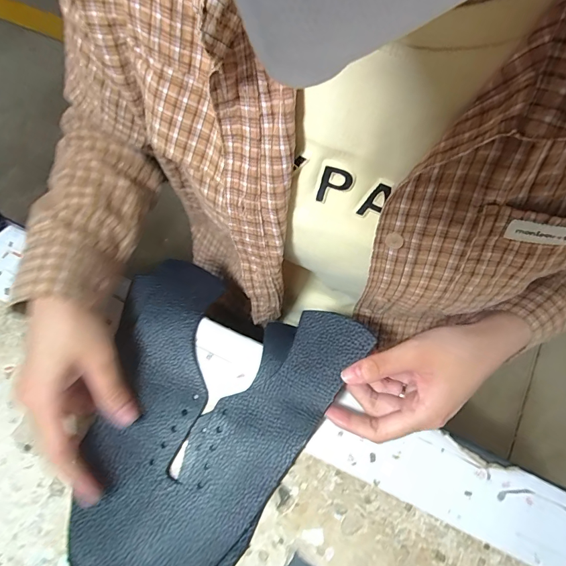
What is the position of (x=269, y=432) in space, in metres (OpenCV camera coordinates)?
(-0.010, 0.119, 0.304)

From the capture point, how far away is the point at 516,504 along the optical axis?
0.28 meters

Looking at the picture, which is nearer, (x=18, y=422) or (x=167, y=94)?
(x=167, y=94)

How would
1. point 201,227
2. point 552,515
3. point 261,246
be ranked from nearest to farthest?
1. point 261,246
2. point 552,515
3. point 201,227

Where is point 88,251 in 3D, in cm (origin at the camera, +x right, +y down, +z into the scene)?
(-15.2, -2.5, 30.1)

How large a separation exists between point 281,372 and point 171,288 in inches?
4.89

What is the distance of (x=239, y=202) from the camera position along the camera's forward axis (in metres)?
0.23

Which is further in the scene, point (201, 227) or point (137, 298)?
point (201, 227)

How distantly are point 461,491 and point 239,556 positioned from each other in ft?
0.57

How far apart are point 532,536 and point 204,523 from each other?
0.24 metres

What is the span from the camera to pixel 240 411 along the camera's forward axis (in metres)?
0.31

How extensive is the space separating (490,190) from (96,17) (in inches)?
8.77

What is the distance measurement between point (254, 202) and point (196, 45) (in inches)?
3.43

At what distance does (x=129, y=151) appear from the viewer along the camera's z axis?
357 millimetres

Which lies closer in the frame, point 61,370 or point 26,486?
point 61,370

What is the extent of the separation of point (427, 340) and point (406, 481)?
0.382 ft

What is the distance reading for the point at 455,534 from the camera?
0.924 feet

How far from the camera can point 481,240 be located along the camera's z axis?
0.660ft

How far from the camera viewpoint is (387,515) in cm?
28.9

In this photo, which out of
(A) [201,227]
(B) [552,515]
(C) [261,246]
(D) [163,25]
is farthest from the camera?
(A) [201,227]

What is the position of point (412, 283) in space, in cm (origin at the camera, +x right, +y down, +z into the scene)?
(8.2, 0.0, 23.8)

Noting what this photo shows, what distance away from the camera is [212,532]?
0.941ft

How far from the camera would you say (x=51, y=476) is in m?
0.31
